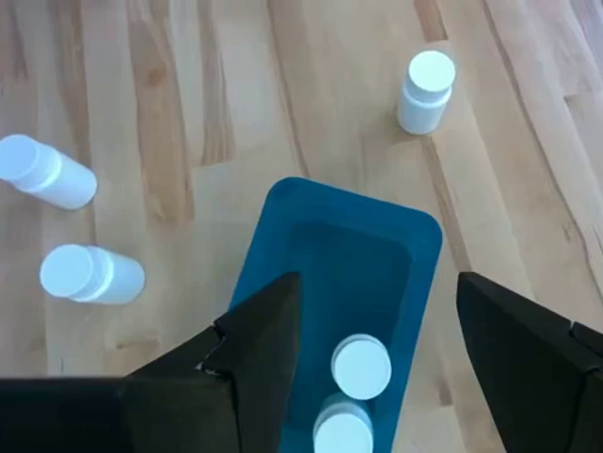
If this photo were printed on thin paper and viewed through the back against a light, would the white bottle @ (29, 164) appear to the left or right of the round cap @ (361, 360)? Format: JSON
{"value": "right"}
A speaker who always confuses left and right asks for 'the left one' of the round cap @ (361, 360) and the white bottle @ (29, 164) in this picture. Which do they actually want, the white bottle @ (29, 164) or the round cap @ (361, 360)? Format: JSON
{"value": "the round cap"}
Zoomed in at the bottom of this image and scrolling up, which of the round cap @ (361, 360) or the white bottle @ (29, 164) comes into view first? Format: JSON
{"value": "the round cap"}
